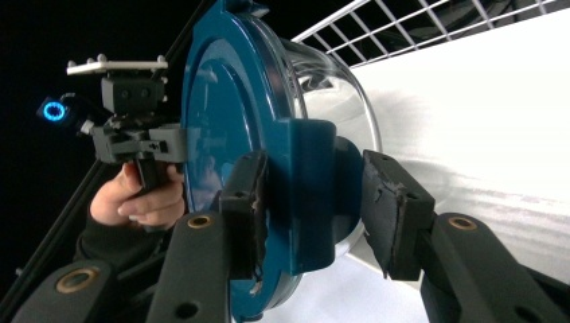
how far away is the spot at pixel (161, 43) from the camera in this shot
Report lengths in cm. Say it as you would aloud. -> one hundred nine centimetres
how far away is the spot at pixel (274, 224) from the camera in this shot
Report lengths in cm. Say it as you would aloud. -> ten centimetres
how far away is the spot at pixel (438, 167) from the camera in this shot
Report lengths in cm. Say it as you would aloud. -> thirty-six centimetres
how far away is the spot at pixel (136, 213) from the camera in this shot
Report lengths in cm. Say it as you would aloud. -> twenty-eight centimetres
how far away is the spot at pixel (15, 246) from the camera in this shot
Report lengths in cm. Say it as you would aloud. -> one hundred centimetres
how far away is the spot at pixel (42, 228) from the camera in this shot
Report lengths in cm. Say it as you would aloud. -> one hundred three centimetres
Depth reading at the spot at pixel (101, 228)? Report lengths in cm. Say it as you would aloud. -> thirty-one centimetres
